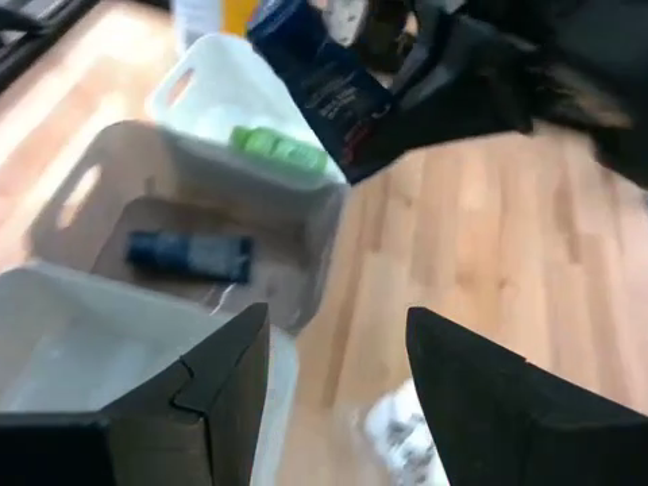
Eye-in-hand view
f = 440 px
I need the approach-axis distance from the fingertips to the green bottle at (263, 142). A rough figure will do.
34 centimeters

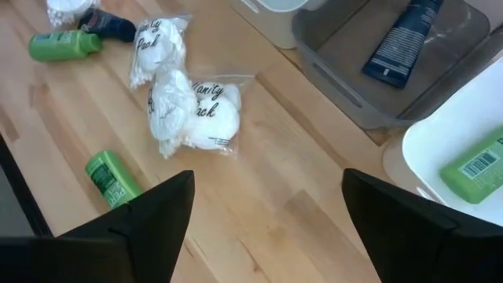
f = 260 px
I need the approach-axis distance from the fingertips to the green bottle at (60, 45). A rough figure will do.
27 centimeters

